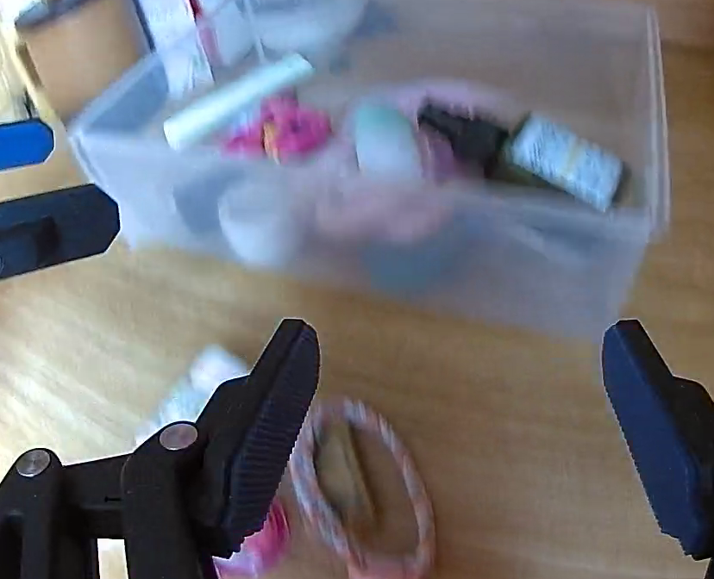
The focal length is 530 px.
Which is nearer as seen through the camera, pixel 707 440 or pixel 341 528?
pixel 707 440

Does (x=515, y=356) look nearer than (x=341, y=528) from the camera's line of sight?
No

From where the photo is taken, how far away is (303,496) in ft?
0.569

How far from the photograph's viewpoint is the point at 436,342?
8.37 inches

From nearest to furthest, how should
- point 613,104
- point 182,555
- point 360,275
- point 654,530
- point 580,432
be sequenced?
point 182,555 < point 654,530 < point 580,432 < point 360,275 < point 613,104

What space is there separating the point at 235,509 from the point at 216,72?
29.7 cm

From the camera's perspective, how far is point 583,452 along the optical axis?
6.69 inches

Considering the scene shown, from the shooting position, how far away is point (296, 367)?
10.6 centimetres

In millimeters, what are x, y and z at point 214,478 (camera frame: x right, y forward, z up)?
(-22, 76, -29)

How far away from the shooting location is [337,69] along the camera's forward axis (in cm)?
32.8

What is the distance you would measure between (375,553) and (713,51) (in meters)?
0.392

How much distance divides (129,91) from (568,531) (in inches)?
10.93

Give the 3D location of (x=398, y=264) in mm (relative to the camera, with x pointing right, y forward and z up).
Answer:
(16, 201, 10)

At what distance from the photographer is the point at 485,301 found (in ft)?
0.658

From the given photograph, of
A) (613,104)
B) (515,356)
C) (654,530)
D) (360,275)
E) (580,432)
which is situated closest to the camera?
(654,530)

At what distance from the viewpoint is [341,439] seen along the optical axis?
19.3 centimetres

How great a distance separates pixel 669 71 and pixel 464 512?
313 millimetres

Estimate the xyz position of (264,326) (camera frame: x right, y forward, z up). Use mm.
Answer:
(-41, 236, -17)

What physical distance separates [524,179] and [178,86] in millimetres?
206

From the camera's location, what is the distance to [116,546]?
0.181 meters

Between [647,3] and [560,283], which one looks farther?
[647,3]

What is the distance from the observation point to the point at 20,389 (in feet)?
0.782
